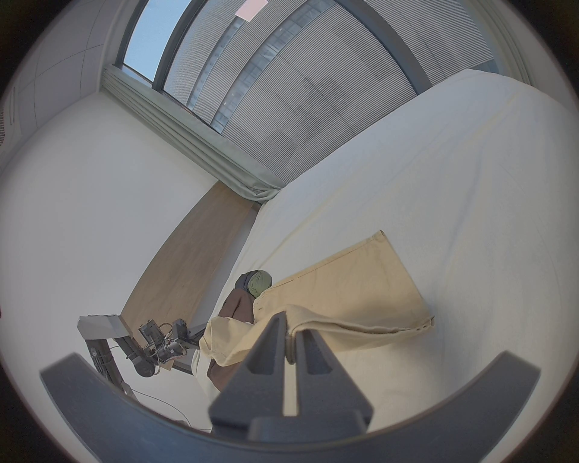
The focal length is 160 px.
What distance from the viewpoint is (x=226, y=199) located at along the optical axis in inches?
50.01

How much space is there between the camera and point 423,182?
1.028 ft

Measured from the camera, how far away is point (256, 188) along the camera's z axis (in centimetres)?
131.1

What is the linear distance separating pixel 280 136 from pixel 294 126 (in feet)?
0.46

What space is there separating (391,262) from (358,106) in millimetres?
1111

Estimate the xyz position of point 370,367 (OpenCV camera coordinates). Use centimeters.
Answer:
(14.0, 22.9, 19.4)

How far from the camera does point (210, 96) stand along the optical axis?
937 mm

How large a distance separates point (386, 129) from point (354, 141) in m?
0.23

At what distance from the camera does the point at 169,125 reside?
94.5 centimetres

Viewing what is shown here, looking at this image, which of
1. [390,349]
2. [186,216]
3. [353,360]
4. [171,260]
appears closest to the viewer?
[390,349]

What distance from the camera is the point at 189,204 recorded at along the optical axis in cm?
109.7

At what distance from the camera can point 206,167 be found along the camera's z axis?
3.935 feet

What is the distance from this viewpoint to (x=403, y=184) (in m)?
0.37

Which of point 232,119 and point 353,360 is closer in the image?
point 353,360

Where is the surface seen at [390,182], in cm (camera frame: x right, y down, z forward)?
(30.8, -15.1, 41.1)

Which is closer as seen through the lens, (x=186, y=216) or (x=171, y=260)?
(x=171, y=260)

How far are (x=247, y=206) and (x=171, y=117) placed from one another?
3.360ft

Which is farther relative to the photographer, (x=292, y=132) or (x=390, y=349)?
(x=292, y=132)

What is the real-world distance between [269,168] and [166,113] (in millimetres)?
1028

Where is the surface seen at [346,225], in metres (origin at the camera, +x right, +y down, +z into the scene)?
(0.175, -0.019, 0.456)

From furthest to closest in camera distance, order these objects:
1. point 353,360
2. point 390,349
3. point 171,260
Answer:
point 171,260 → point 353,360 → point 390,349

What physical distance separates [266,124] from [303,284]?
1.20 meters

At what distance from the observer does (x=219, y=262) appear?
1046 millimetres
